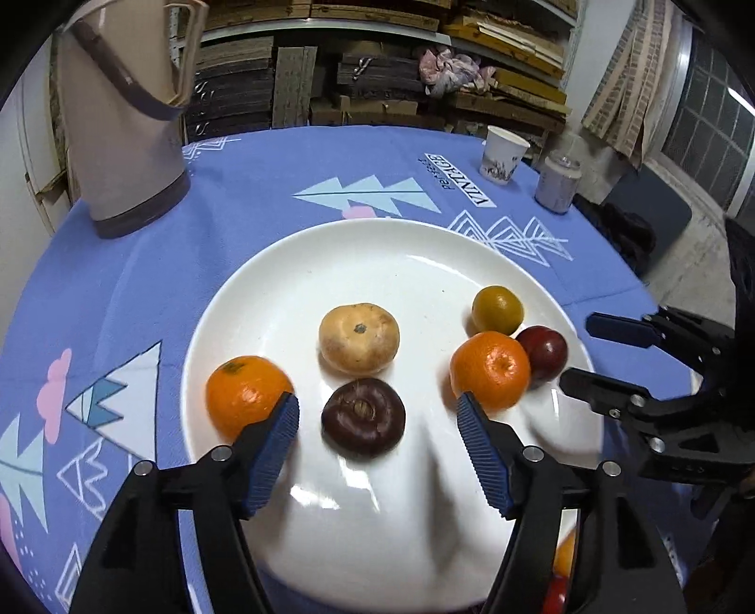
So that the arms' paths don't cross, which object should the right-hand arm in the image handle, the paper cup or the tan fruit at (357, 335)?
the paper cup

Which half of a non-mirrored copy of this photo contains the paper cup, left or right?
right

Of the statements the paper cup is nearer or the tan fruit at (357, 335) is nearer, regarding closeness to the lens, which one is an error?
the paper cup is nearer

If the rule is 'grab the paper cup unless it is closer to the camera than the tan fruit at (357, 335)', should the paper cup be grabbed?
yes

